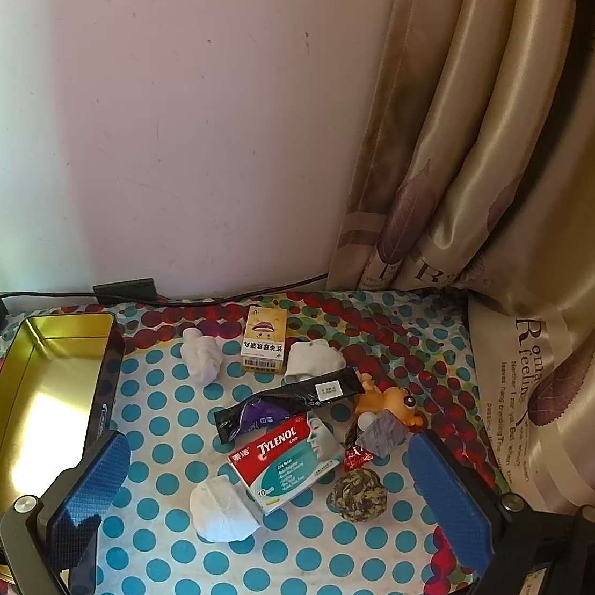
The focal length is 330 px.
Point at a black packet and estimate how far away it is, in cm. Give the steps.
Location: (268, 407)
Opposite edges: (217, 427), (357, 375)
Apparent span = sqrt((357 - 217)**2 + (427 - 375)**2) = 149 px
Actual span ~ 16.0 cm
Depth = focal length * actual span / apparent span = 330 * 16.0 / 149 = 35.4 cm
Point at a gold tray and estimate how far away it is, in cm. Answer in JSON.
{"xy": [53, 390], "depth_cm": 35.5}
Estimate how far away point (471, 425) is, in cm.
35.2
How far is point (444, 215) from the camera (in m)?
0.354
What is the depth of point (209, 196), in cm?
38.3
